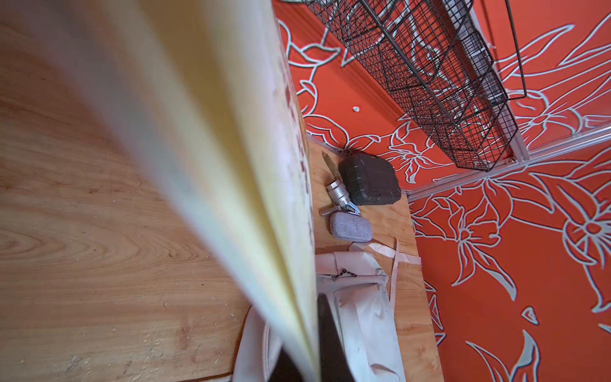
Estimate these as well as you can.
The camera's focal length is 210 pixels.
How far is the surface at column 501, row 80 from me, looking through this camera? Estimated at 483 millimeters.
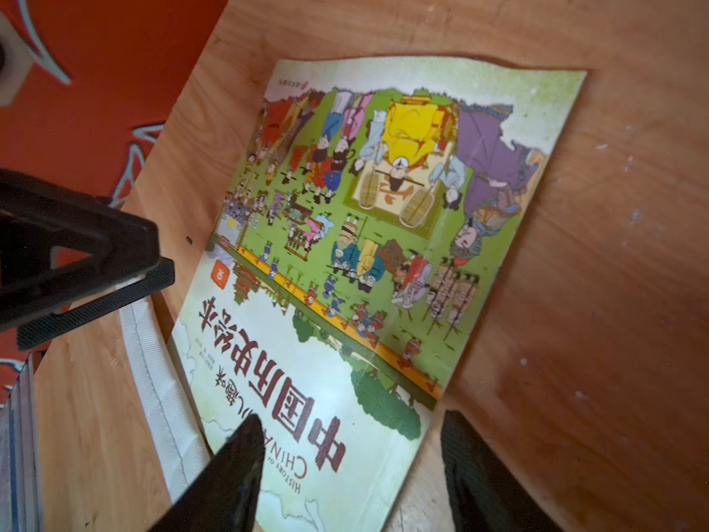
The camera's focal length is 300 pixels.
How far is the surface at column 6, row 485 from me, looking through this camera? Estimated at 355 millimeters.
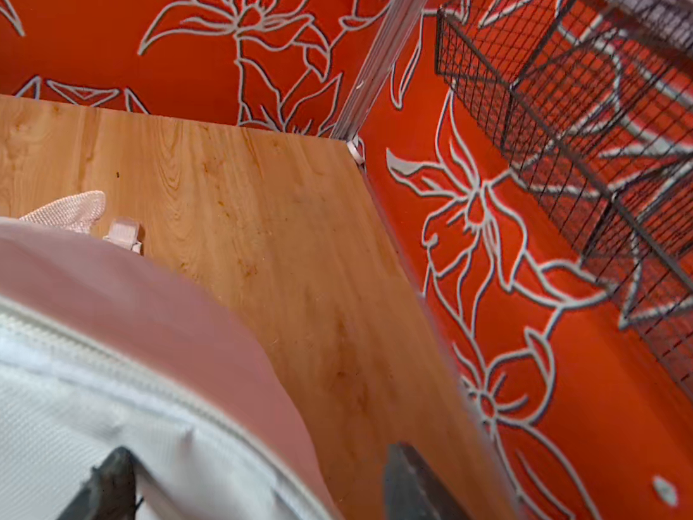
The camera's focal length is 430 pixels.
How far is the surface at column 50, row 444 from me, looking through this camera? Estimated at 95 millimeters.
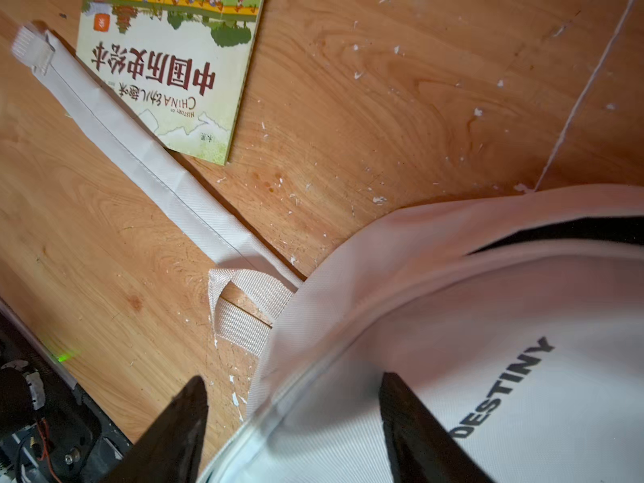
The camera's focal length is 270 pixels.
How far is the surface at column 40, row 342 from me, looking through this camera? Estimated at 275 millimeters.
